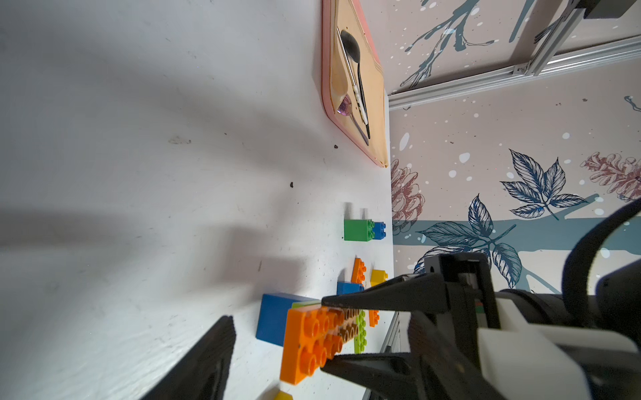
the blue brick at [277, 303] left-right offset from the fingertips (mm; count right as positive): -34
forward end effector travel left to the blue brick at [277, 303] (mm): 64
